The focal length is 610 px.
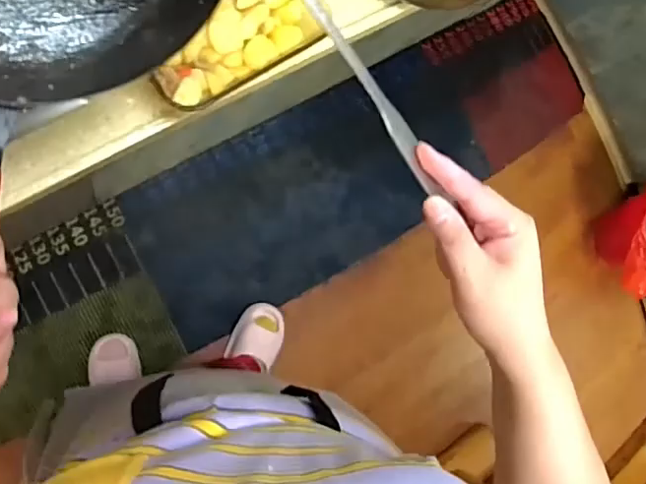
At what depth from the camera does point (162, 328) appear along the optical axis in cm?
142.1

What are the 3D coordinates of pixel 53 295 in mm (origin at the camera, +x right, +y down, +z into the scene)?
(-624, 138, 1334)

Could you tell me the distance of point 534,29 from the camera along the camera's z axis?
6.161 ft

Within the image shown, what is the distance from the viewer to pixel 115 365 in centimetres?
134.0

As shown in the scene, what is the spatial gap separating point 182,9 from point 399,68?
4.715 ft

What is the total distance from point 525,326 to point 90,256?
120.0 cm

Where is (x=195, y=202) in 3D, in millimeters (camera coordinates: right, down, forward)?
(-316, -97, 1493)

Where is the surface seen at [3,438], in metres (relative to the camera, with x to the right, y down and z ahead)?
(-0.737, 0.505, 1.280)

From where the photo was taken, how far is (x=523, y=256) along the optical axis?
378mm

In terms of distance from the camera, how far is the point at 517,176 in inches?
80.90

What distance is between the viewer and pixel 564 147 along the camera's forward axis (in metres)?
2.016

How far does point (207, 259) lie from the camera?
1.462 m

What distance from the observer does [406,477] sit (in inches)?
13.36

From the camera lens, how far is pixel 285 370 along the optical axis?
4.784ft
